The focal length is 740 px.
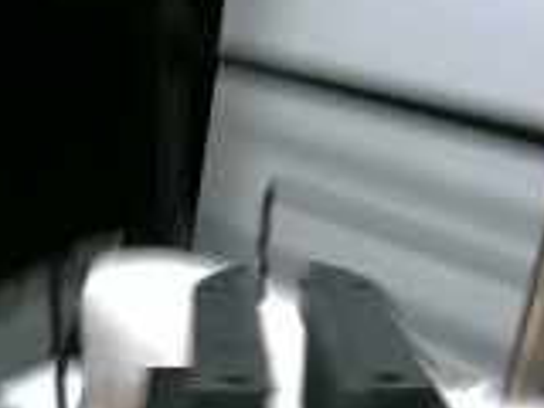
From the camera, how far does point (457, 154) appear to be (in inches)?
57.47

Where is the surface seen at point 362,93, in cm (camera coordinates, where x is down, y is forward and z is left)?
(-17.1, 120.5, -13.9)

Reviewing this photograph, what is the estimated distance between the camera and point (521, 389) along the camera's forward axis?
1504 millimetres

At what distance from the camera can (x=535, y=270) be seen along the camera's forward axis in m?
1.42

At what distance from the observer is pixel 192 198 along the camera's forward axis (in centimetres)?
189.2

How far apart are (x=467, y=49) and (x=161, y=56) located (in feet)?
1.89

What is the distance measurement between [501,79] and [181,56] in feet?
1.97

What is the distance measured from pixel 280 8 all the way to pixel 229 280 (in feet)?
5.10

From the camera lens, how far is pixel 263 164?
178.1cm

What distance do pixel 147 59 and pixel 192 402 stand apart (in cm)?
148.2

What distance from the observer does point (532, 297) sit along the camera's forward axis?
57.00 inches

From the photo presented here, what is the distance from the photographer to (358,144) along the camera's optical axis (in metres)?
1.59

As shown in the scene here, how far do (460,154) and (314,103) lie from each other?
0.35 metres

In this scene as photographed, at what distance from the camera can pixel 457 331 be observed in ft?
5.10

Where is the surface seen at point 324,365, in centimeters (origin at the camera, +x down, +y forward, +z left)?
(1.9, 8.6, -0.6)

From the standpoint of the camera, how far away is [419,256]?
156.4 centimetres

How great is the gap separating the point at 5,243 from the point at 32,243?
0.07 m

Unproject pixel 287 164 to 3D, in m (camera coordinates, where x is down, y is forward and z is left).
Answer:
(-0.087, 1.735, -0.032)
